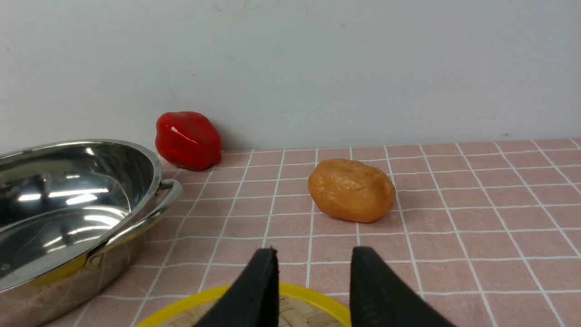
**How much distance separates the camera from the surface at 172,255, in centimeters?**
About 41.2 centimeters.

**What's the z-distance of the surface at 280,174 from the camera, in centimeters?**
Close to 54.0 centimeters.

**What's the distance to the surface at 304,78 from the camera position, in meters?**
Around 0.561 meters.

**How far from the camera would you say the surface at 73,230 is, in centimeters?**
Roughly 46.5 centimeters from the viewpoint.

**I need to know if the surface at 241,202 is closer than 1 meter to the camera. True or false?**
True.

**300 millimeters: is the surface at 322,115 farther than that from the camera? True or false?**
True.

